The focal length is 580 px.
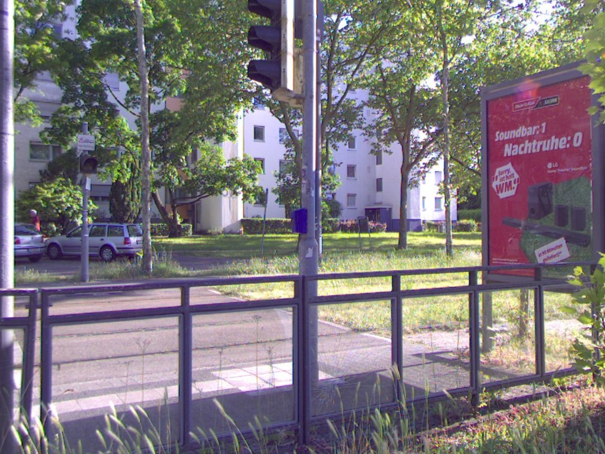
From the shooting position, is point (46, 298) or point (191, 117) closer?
point (46, 298)

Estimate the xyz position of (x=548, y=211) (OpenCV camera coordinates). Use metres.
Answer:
(2.28, -0.14, 5.44)

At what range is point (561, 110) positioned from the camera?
526 centimetres

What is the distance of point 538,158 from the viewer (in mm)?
5489

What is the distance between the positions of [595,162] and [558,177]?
14.0 inches

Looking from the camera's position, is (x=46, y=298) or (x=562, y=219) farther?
(x=46, y=298)

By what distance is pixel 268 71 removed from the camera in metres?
4.53

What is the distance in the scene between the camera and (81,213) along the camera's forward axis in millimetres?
38084

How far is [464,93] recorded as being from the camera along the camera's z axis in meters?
29.6

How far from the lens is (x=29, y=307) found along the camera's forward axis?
9000 millimetres

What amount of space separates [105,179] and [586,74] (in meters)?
42.9

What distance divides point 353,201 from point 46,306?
49749mm

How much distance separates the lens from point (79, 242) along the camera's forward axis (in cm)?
2210

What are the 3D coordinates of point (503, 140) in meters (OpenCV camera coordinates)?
(2.01, -0.83, 5.83)

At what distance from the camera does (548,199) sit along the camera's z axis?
5.38 metres

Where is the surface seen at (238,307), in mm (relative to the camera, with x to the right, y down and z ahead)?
(-983, 1174, 8900)

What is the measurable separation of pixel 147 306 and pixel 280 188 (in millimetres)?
31695

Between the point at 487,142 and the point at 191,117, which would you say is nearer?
the point at 487,142

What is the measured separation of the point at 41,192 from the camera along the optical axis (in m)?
36.0

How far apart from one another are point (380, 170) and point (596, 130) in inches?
2113

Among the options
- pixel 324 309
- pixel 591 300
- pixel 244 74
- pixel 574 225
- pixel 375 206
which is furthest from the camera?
pixel 375 206

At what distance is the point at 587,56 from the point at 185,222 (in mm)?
39205

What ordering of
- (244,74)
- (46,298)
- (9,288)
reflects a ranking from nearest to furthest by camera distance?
(244,74) < (46,298) < (9,288)
